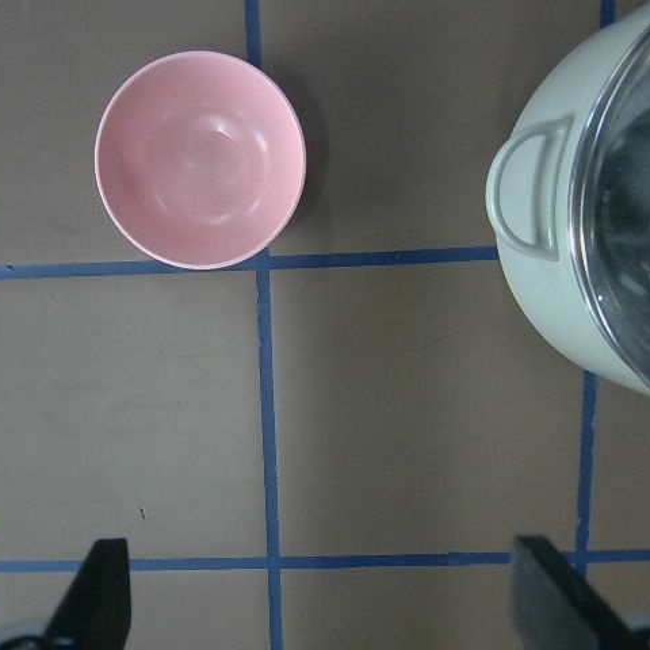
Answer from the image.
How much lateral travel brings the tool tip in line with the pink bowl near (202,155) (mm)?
58 left

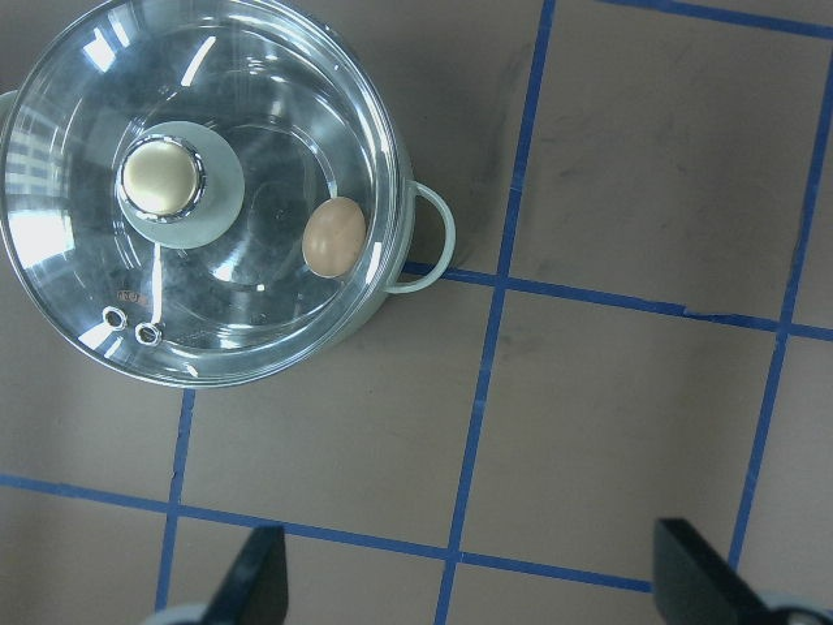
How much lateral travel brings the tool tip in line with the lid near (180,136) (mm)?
137 left

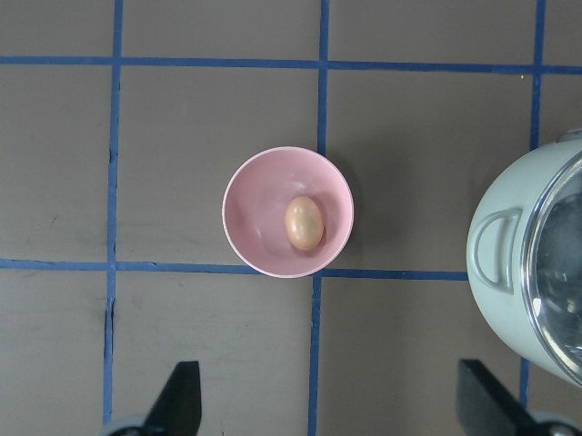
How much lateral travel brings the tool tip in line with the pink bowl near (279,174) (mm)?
28 left

